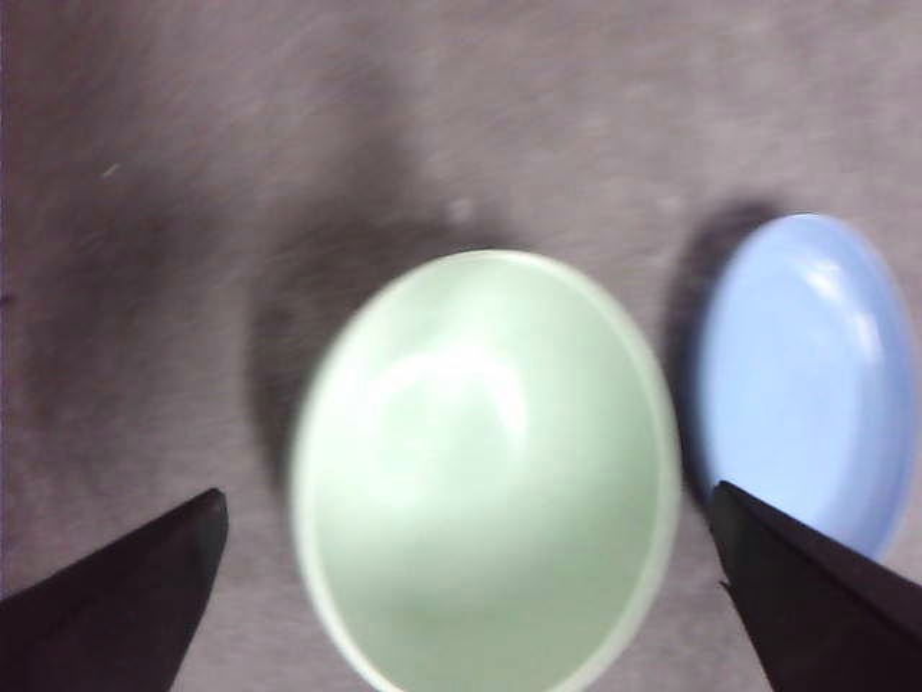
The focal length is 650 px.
Of the two candidates, the blue plate at (806, 374) and the green bowl at (481, 467), the one nearest the TCP is the green bowl.
